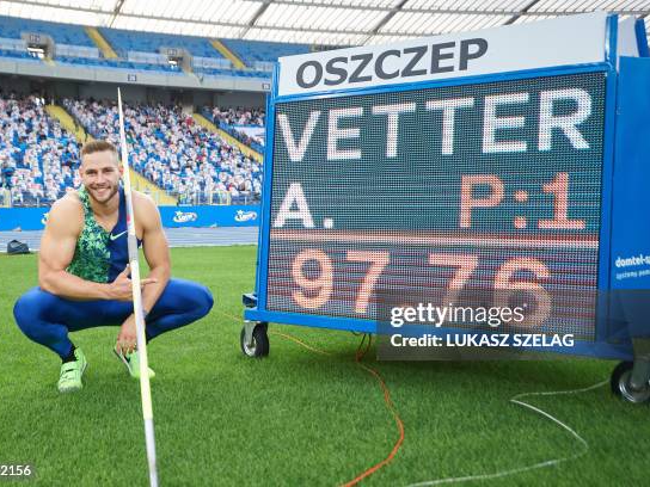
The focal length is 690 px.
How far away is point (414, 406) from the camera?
3591 millimetres

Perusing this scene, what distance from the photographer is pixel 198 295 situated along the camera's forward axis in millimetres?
4383

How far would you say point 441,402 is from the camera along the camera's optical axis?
12.0 ft

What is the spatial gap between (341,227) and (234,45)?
42702mm

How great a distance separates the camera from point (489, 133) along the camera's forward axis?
3846 millimetres

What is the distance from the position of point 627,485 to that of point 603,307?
1205 mm

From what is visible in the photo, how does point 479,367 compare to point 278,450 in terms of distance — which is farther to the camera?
point 479,367

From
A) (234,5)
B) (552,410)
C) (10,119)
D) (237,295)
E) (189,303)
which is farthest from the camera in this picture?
(234,5)

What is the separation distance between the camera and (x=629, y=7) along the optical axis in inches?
1624

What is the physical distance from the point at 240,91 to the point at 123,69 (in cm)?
728

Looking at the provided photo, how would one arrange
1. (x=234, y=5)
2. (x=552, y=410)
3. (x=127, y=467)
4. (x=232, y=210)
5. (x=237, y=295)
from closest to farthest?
(x=127, y=467) < (x=552, y=410) < (x=237, y=295) < (x=232, y=210) < (x=234, y=5)

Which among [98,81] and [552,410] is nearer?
[552,410]

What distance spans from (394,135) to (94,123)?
33.1 metres

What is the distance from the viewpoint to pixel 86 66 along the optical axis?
3556 centimetres

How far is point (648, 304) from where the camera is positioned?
3.73 meters

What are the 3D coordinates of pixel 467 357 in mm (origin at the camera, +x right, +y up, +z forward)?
(872, -697, 4222)

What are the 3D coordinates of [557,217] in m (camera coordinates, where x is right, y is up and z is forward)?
(1.22, 0.13, 3.64)

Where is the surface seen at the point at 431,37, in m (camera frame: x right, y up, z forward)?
(0.62, 1.19, 4.00)

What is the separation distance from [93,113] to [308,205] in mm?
33956

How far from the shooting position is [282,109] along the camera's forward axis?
448 centimetres

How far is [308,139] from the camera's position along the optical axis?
14.3ft

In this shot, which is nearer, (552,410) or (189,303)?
(552,410)

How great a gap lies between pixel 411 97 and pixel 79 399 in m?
2.54
